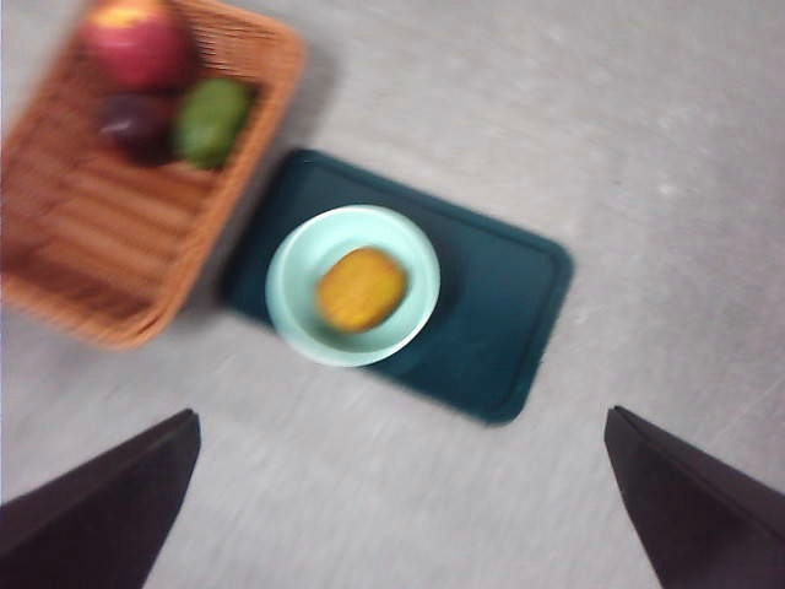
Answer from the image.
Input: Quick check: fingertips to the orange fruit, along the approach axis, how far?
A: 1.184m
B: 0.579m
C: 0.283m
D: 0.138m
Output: C
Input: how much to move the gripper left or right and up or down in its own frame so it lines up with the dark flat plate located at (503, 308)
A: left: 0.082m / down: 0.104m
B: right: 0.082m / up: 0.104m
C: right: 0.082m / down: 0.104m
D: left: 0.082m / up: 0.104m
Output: C
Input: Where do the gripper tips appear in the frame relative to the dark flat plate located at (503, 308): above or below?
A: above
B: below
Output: B
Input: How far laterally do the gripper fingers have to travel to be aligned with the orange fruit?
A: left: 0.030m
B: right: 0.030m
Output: A
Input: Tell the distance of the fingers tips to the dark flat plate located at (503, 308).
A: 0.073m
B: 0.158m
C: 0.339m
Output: C
